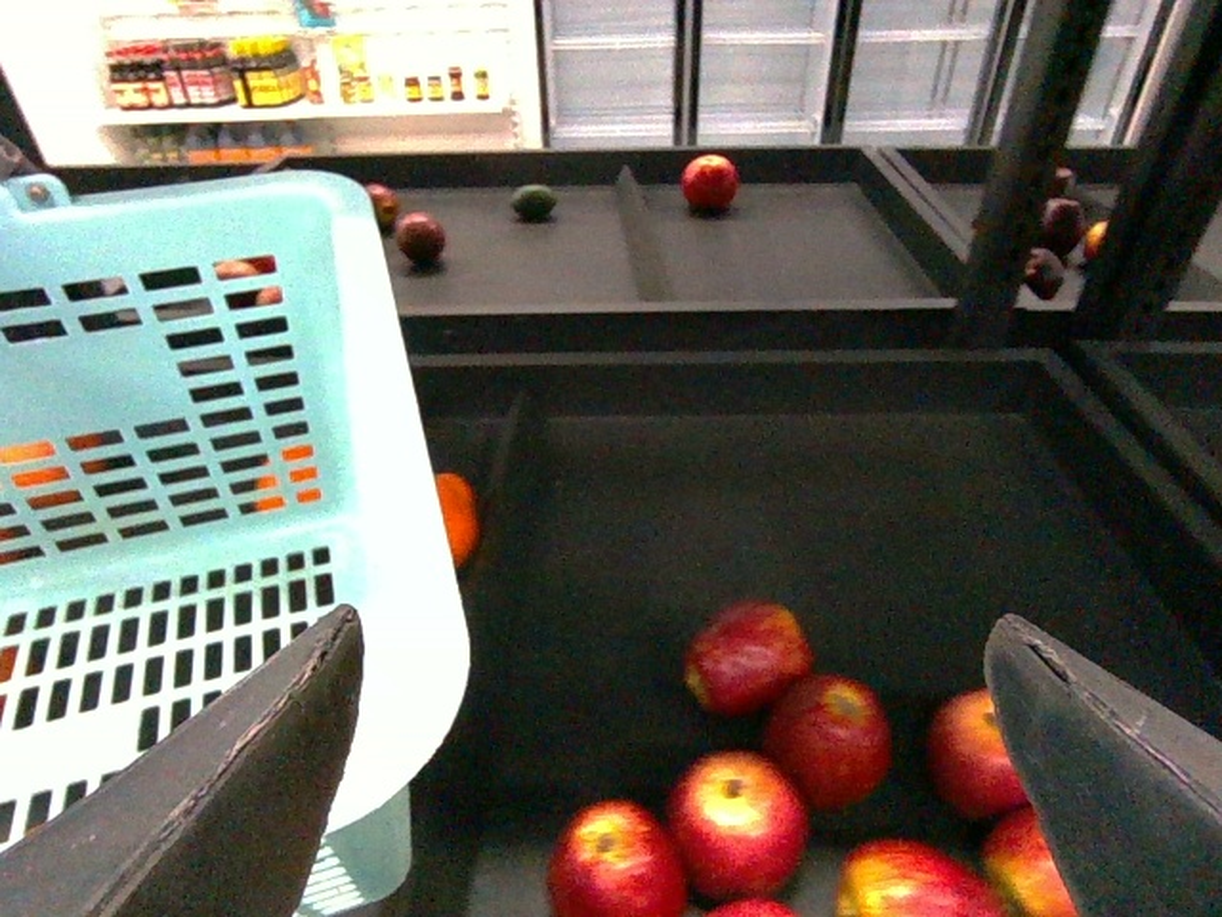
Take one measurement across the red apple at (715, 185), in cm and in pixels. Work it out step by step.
Actual size ~ 8.4 cm
Endpoints: (680, 185), (737, 185)
Size in pixels = 737 - 680 = 57 px
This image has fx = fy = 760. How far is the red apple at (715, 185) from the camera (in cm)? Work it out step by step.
Depth = focal length * actual size / size in pixels = 760 * 8.4 / 57 = 112.0 cm
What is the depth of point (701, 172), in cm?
110.9
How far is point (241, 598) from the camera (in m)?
0.40
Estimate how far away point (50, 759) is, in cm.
33.9
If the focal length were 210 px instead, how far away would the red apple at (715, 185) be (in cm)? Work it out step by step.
Depth = focal length * actual size / size in pixels = 210 * 8.4 / 57 = 30.9 cm
